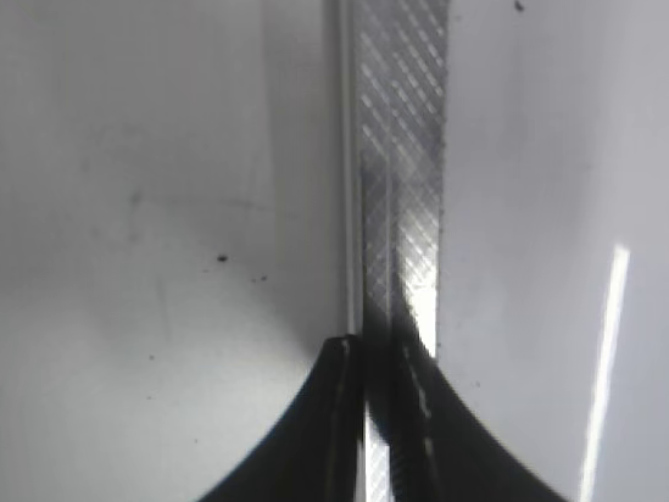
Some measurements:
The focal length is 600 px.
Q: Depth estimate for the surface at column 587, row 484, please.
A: The camera sees the surface at column 587, row 484 at a depth of 14.7 cm.
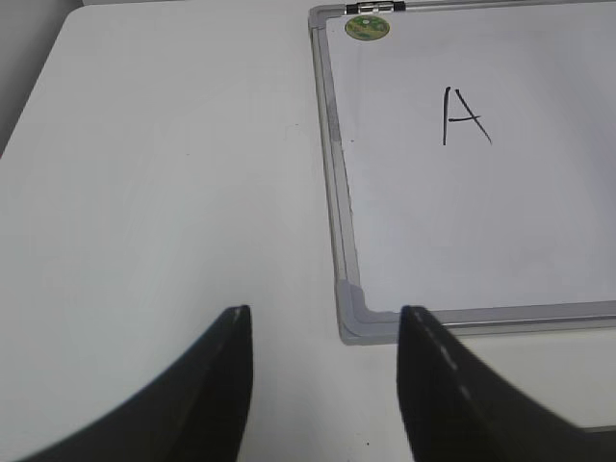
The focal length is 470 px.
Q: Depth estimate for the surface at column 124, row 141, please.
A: The camera sees the surface at column 124, row 141 at a depth of 49.2 cm.
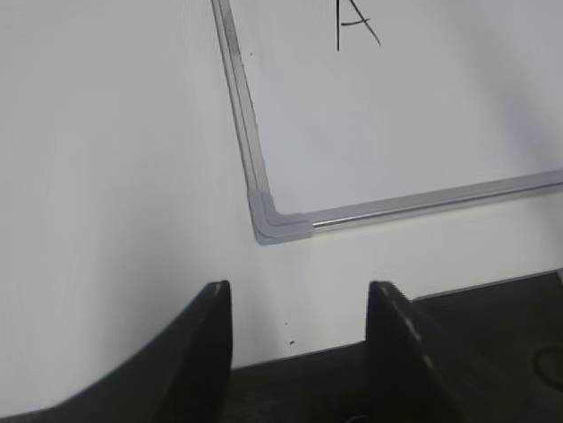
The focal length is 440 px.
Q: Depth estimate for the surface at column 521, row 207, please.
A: The camera sees the surface at column 521, row 207 at a depth of 39.7 cm.
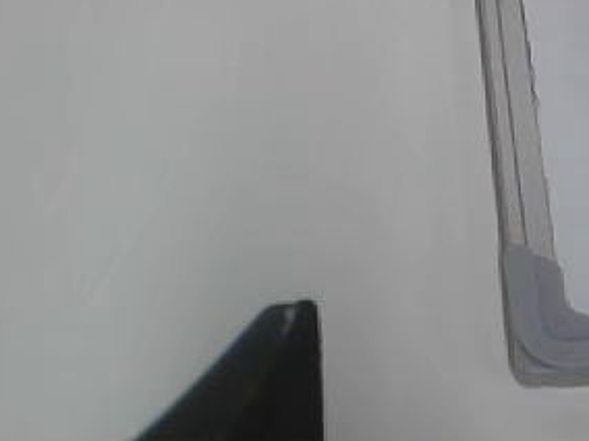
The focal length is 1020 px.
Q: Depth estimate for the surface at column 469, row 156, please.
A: The camera sees the surface at column 469, row 156 at a depth of 40.8 cm.
